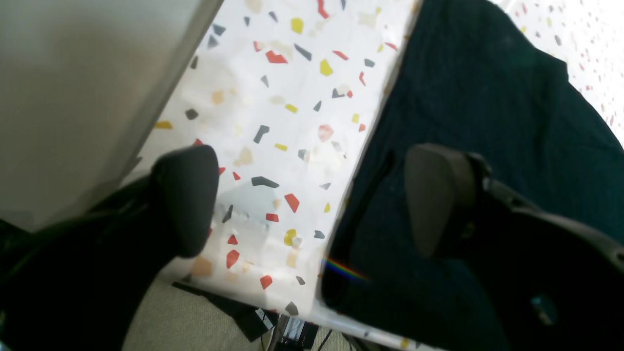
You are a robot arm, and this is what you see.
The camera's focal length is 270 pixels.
1. In this picture, how far from the camera is the surface at (166, 107)? Tell me briefly.
Maybe 158 mm.
2. Could you check which is nearer to the camera, the surface at (64, 146) or the surface at (371, 291)? Tell me briefly.
Closer: the surface at (64, 146)
3. Check which of the surface at (205, 311) and the surface at (91, 99) is farther from the camera. Tell me briefly.
It would be the surface at (205, 311).
4. From the surface at (91, 99), how far is the surface at (205, 311)? Tell me briefly.
Approximately 887 mm.
5. Guess how far the surface at (88, 63) is from the lens. Tell me briefly.
It's 154 mm away.
6. Looking at this photo, what's the depth of the surface at (246, 276)? Tell me briefly.
About 174 mm.
7. Tell me the distance between the surface at (371, 291) and the surface at (166, 107). Tell me briefly.
Best guess: 192 mm.
